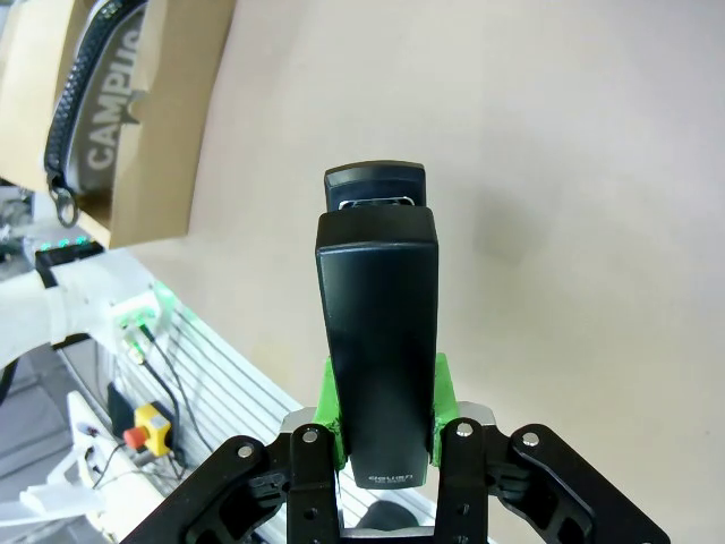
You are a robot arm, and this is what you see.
Q: With the spot at pixel (204, 493) as zero, what's the depth of the pouch lettered CAMPUS at (108, 129)? A rough figure will do.
A: Depth-wise, the pouch lettered CAMPUS at (108, 129) exceeds the spot at pixel (204, 493) by 0.25 meters.
Q: What's the z-distance of the spot at pixel (258, 194) from the camera? A rough figure will do.
A: Along the camera's viewing axis, the spot at pixel (258, 194) is 0.32 meters out.
Q: Camera-to-black stapler at (376, 316) range? A rough figure will do.
A: The black stapler at (376, 316) is at a depth of 0.10 meters.
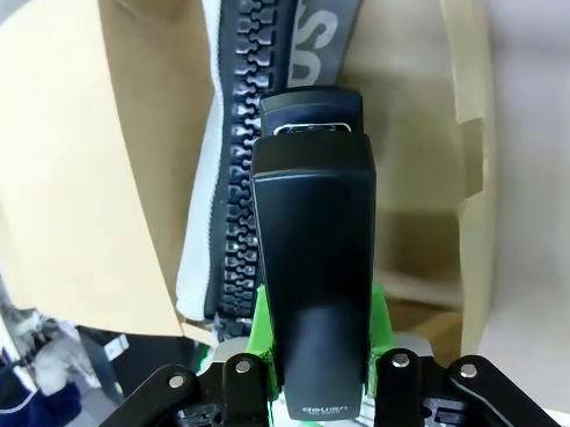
Q: With the grey zip pouch at (326, 27) as zero, what's the depth of the open cardboard box at (79, 153)? A rough figure will do.
A: Depth-wise, the open cardboard box at (79, 153) exceeds the grey zip pouch at (326, 27) by 0.05 meters.
Q: What's the z-distance of the spot at pixel (163, 213) from the camera? A rough figure will do.
A: Along the camera's viewing axis, the spot at pixel (163, 213) is 0.26 meters out.
Q: Camera-to-spot at pixel (184, 111) range? A rough figure will do.
A: The spot at pixel (184, 111) is at a depth of 0.26 meters.
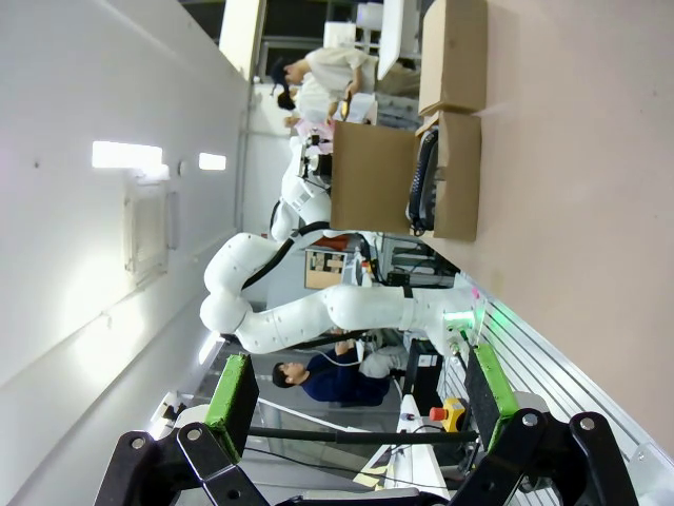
Q: With the box at (455, 179) as zero, what's the depth of the spot at pixel (167, 290)? A rough figure will do.
A: Depth-wise, the spot at pixel (167, 290) exceeds the box at (455, 179) by 2.77 meters.
Q: What's the z-distance of the spot at pixel (185, 308) from the camera? A rough figure will do.
A: Along the camera's viewing axis, the spot at pixel (185, 308) is 3.97 meters out.
Q: Camera-to-spot at pixel (106, 246) range? A rough figure will do.
A: The spot at pixel (106, 246) is at a depth of 2.36 meters.
